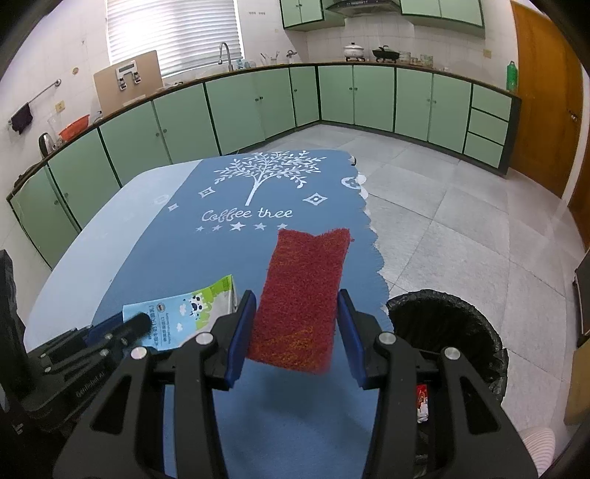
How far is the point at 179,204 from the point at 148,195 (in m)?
0.129

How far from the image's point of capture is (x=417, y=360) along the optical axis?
65 millimetres

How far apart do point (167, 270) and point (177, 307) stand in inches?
3.39

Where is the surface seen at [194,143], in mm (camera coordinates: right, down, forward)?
(-796, -766, 1516)

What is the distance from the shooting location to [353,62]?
167.3 centimetres

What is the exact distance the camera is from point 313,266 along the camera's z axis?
12.3 cm

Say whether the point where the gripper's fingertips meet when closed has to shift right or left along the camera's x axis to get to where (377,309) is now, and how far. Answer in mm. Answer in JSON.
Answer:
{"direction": "right", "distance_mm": 68}

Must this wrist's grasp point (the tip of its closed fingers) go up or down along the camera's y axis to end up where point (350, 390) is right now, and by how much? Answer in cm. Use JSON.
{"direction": "down", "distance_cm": 7.0}

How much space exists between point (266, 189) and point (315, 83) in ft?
7.990

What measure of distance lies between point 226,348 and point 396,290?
30.97 inches

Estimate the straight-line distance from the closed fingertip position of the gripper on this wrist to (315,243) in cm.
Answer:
3.7

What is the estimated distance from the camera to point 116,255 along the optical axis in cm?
26.5

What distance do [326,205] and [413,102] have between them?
2009mm

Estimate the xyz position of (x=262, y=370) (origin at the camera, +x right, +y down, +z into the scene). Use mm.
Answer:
(-25, 97, 149)

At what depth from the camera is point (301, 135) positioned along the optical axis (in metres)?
2.127

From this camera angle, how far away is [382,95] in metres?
1.702

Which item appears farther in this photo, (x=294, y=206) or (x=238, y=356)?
(x=294, y=206)

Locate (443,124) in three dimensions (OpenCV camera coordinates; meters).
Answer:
(1.280, -1.018, 1.472)

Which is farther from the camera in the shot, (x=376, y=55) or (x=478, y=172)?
(x=376, y=55)

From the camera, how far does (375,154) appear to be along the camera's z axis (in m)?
1.619

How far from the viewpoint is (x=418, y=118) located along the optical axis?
161.0cm

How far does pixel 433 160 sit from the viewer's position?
1.500 metres

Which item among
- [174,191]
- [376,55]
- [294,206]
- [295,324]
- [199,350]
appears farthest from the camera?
[376,55]

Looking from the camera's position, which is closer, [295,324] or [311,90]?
[295,324]

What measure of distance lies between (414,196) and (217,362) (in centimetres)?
132.8

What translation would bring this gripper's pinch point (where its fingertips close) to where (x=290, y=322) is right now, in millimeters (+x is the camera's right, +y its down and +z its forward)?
(-4, 3, -24)

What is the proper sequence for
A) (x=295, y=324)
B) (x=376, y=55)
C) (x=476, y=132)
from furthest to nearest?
(x=376, y=55) > (x=476, y=132) > (x=295, y=324)
